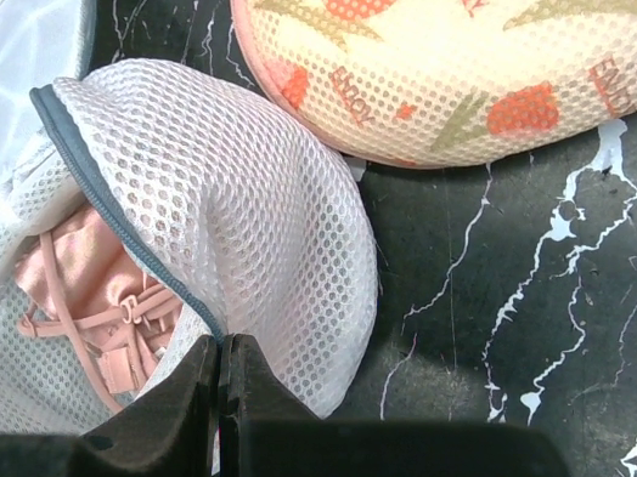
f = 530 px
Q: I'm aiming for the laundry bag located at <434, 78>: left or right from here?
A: Right
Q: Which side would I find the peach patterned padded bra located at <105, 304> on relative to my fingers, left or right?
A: Left
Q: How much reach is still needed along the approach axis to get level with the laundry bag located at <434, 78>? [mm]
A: 75 millimetres
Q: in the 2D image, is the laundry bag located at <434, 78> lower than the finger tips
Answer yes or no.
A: No
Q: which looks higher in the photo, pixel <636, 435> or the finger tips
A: The finger tips
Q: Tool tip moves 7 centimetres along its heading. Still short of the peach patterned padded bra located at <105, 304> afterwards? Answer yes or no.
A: No
